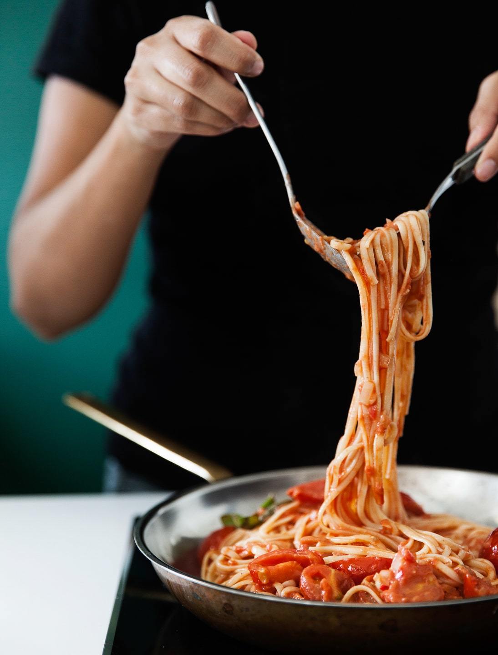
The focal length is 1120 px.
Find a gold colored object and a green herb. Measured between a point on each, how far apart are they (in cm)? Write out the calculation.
Gold colored object: pixel (146, 437), depth ≈ 91.3 cm
Green herb: pixel (254, 517), depth ≈ 82.5 cm
Difference across the image ≈ 10.1 cm
Depth difference = 91.3 - 82.5 = 8.8 cm
Straight-line distance = √(difference across the image² + depth difference²) = √(10.1² + 8.8²) = 13.4 cm
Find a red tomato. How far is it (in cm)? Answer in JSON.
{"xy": [281, 565], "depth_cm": 70.9}
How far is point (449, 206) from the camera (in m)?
1.030
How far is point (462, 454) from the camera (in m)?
1.103
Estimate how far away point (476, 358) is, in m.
1.094
